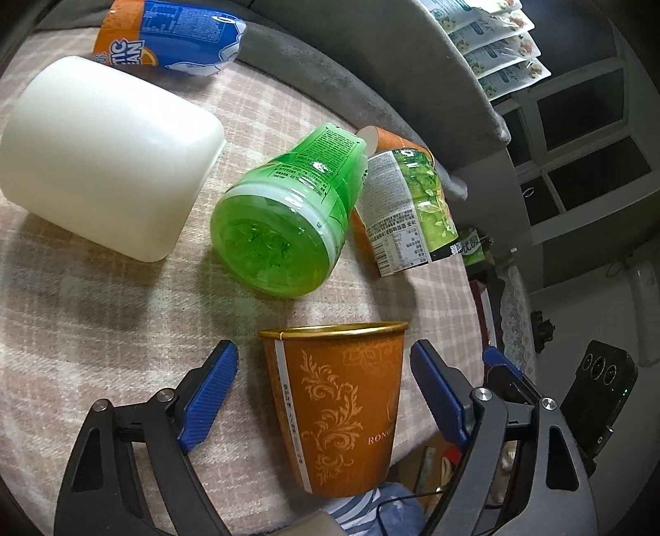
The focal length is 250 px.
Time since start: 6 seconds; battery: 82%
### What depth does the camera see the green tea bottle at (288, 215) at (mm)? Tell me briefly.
It's about 95 mm away.

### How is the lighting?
The cloth and the items on it are fairly well lit, while parts of the background are darker.

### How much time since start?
6 seconds

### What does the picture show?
A gripper with blue pads is around a brownish-orange paper cup on a checked cloth, with a green bottle, a white container and colourful packets nearby.

